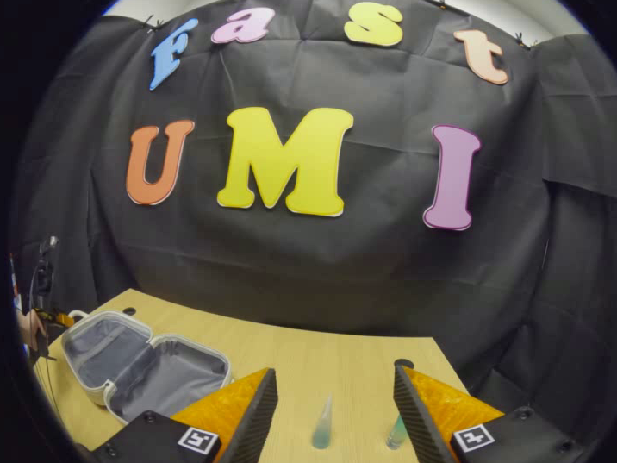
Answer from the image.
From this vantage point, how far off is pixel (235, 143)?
76 cm

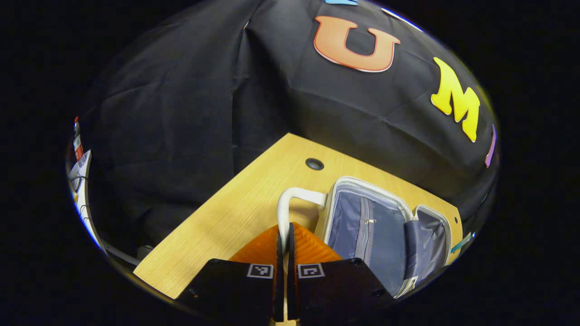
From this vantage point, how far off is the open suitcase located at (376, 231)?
17 cm

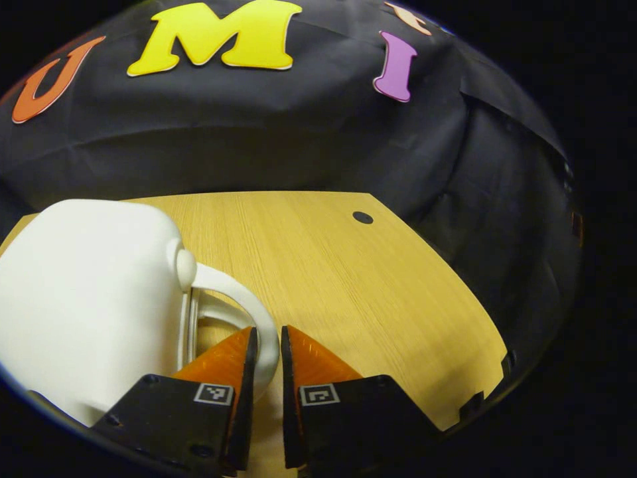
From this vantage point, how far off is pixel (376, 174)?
59 cm

